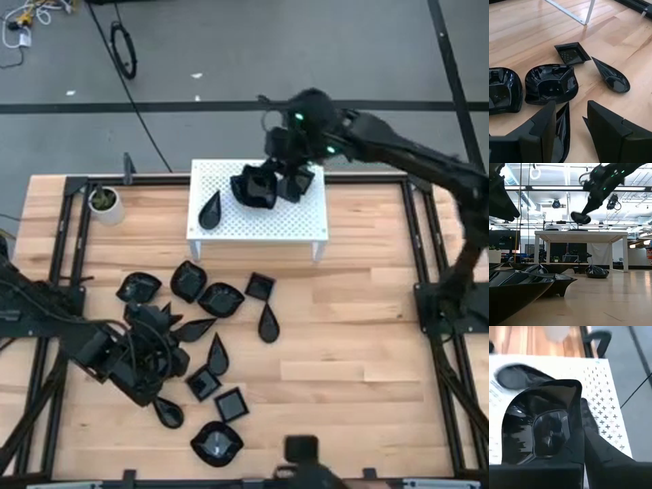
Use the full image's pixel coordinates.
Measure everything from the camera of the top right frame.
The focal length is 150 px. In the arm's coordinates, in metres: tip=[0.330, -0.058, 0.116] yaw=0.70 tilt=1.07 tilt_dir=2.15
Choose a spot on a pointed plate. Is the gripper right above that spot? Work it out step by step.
Pointed plate: pixel (562, 129)
Going straight down, the gripper lands at: (547, 154)
Gap right in the image ≈ 0.017 m
Gap up in the image ≈ 0.031 m
Image right, in the arm's axes = (cos(yaw), sin(yaw)) = (cos(0.70), sin(0.70)) = (0.765, 0.644)
Image up, in the arm's axes = (-sin(yaw), cos(yaw)) = (-0.644, 0.765)
Move = gap right * image right + gap up * image up = 0.017 * (0.765, 0.644) + 0.031 * (-0.644, 0.765) = (-0.007, 0.035) m
New position = tip + move = (0.330, -0.058) + (-0.007, 0.035) = (0.323, -0.023) m
Distance to move = sqrt((-0.007)^2 + 0.035^2) = 0.036 m
Lined up (within 0.02 m)? 0.036 >= 0.02, so no
